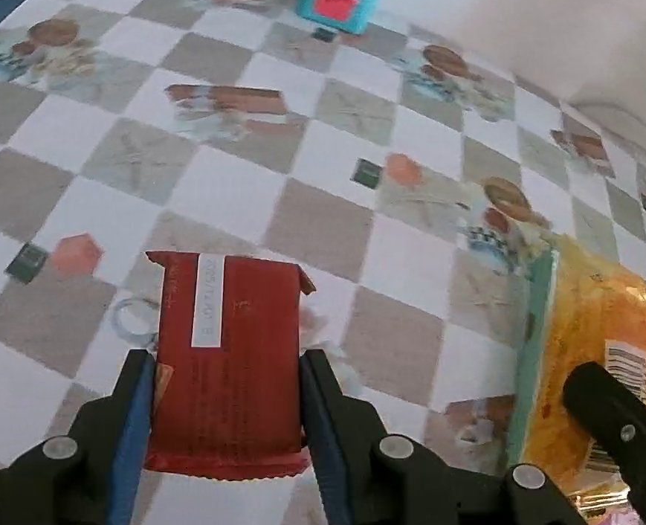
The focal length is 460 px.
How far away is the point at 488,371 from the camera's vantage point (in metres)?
0.293

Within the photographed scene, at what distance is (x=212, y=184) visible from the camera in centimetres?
29.4

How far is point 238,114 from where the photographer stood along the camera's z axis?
0.329 m

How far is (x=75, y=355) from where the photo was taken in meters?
0.219

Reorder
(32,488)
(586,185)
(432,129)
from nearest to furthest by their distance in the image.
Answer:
(32,488) < (432,129) < (586,185)

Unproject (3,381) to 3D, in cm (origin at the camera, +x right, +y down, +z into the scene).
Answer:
(-17.0, 6.9, 19.8)

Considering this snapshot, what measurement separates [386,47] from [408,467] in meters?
0.437

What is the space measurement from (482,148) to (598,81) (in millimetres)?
239

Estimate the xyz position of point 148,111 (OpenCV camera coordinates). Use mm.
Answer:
(-127, -113, 308)

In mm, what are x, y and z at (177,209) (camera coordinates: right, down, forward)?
(-92, -34, 278)

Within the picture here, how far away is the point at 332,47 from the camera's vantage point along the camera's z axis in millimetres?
403

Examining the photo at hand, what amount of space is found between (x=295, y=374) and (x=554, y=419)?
0.344 ft

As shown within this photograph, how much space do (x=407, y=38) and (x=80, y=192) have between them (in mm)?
367

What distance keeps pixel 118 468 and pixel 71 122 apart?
0.296m

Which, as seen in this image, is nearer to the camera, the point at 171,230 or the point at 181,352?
the point at 181,352

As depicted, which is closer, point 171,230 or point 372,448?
point 372,448

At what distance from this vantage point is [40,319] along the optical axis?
221 millimetres

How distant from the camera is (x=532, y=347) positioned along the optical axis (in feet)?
0.951

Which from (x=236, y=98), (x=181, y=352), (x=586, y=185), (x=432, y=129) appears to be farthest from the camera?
(x=586, y=185)

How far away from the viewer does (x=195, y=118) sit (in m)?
0.317

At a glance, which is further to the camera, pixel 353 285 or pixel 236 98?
pixel 236 98

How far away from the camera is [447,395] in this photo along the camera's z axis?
27.6 centimetres
